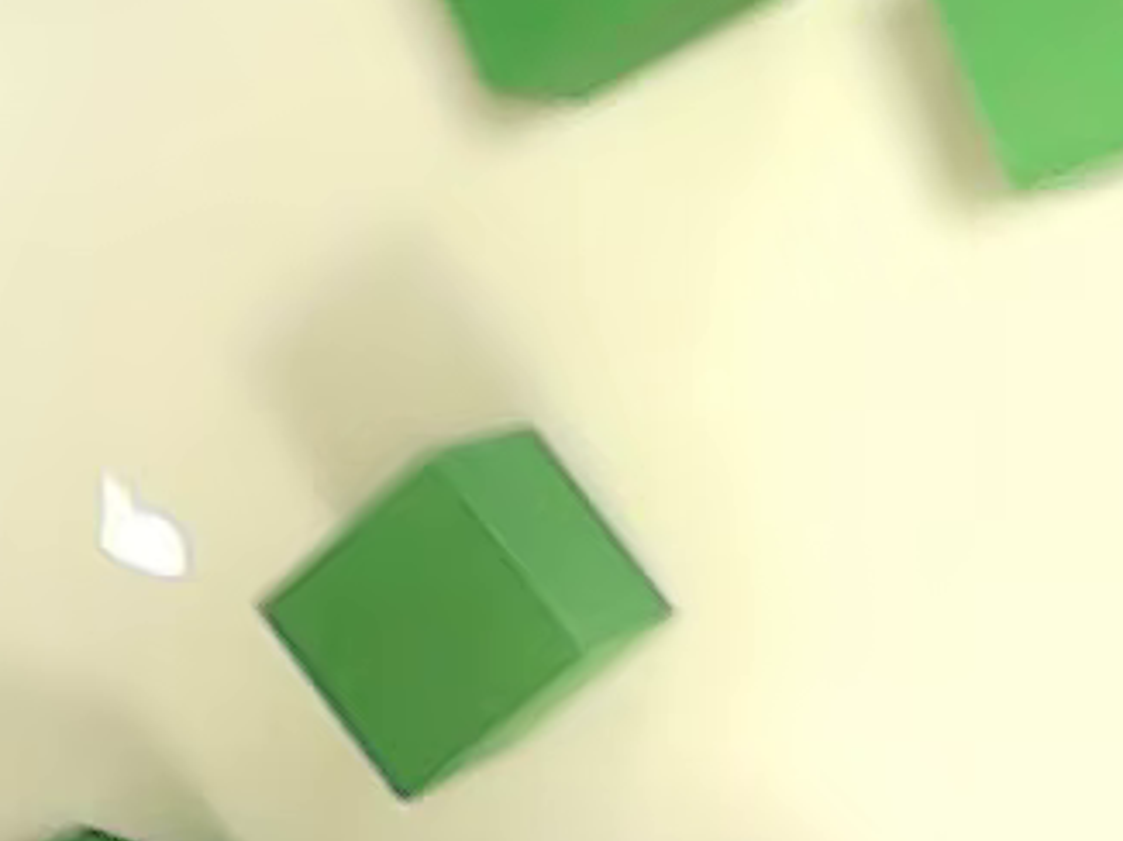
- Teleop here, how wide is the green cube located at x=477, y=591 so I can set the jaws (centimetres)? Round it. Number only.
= 3
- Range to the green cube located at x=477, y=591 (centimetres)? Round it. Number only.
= 15
